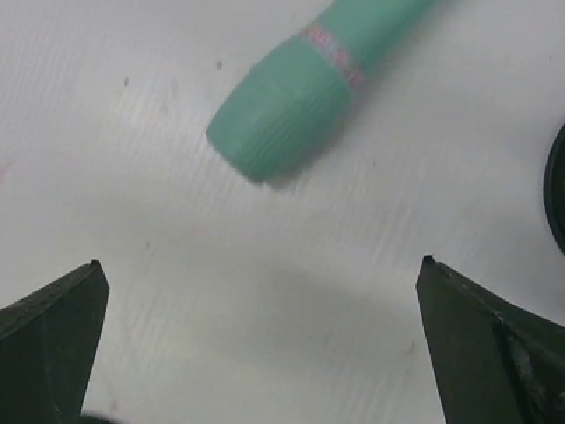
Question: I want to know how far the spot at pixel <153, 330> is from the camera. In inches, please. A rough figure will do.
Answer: 11 inches.

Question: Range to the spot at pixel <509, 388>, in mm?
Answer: 91 millimetres.

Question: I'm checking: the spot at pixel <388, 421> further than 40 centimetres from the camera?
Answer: No.

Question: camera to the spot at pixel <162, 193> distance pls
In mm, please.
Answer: 285 millimetres.

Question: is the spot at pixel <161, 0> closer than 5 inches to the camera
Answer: No.

